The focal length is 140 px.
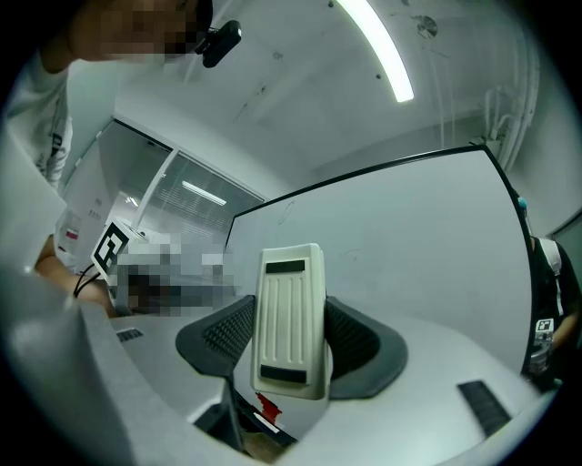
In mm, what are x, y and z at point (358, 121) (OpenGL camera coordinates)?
(1075, 1772, -1726)

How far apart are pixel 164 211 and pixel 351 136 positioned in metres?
2.843

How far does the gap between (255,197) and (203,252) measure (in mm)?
958

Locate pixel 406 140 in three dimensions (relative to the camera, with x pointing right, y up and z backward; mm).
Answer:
(1932, 1532, -1644)

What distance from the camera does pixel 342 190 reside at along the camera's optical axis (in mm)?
413

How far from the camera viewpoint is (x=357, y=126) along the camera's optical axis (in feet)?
5.945

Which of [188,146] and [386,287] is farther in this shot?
[188,146]

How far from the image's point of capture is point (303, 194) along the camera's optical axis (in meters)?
0.522

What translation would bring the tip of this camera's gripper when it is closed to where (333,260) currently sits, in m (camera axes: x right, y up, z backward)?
(0.119, -0.025, -0.250)

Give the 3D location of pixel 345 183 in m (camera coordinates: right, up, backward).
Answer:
(0.172, 0.157, -0.414)

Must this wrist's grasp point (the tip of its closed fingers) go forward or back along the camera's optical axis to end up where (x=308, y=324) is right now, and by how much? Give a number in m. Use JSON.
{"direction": "back", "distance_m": 0.029}

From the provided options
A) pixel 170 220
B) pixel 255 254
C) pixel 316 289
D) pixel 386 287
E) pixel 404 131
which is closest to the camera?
pixel 316 289

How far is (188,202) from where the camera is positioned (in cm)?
120.0

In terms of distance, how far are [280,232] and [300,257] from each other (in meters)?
0.429

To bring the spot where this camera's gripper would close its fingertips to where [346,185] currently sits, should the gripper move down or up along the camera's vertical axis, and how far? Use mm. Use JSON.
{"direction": "up", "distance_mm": 201}

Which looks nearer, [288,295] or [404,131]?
[288,295]

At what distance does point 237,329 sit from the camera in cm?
6.8

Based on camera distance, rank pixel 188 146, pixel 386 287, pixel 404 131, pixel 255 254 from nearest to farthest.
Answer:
pixel 386 287 → pixel 255 254 → pixel 188 146 → pixel 404 131

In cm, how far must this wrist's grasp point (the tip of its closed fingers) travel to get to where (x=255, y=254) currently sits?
49.7

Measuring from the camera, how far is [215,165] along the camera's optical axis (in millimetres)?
1443

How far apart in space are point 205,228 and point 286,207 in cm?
116.9

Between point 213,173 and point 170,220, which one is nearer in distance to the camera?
point 170,220

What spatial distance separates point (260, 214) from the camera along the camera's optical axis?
2.204 ft

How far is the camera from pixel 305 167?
271.1 cm

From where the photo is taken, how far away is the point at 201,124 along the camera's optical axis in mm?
1304

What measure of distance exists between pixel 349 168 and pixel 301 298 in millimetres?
2741

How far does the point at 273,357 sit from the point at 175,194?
1.605 metres
